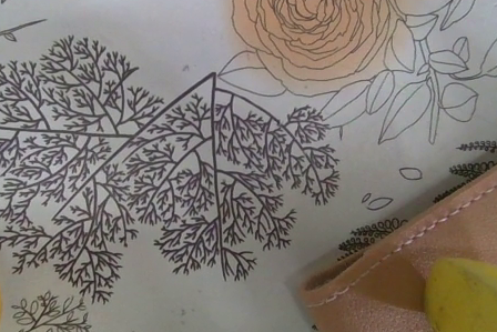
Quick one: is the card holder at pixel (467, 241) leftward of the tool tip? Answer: No
